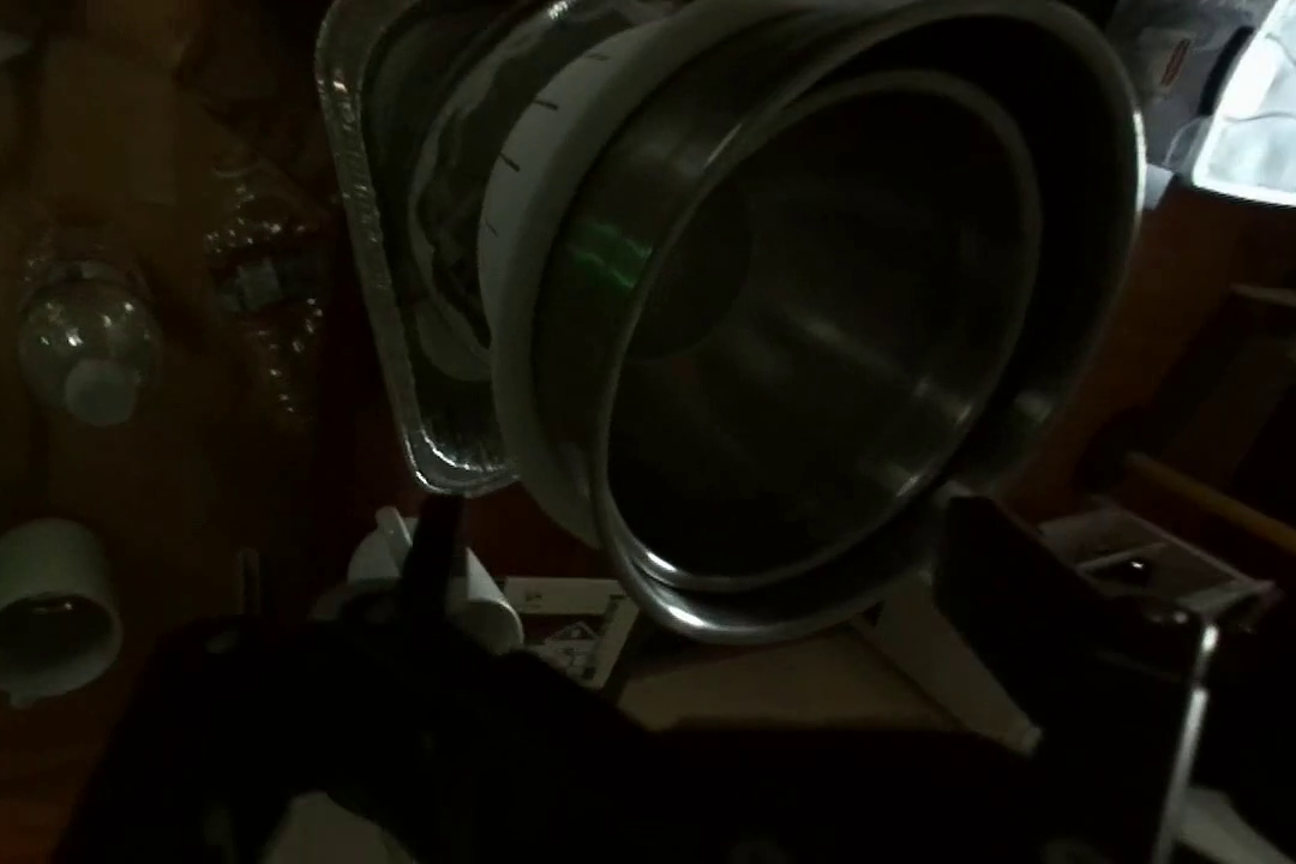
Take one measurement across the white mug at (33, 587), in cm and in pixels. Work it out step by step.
Actual size ≈ 11.2 cm
Endpoints: (20, 526), (57, 694)
Size in pixels = √((57 - 20)² + (694 - 526)²) = 172 px
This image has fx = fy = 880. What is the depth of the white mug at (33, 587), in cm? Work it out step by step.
Depth = focal length × actual size / size in pixels = 880 × 11.2 / 172 = 57.3 cm
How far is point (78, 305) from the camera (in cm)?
41.5
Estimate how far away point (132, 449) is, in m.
0.609
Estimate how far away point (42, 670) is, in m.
0.564
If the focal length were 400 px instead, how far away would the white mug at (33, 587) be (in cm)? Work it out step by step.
Depth = focal length × actual size / size in pixels = 400 × 11.2 / 172 = 26.0 cm
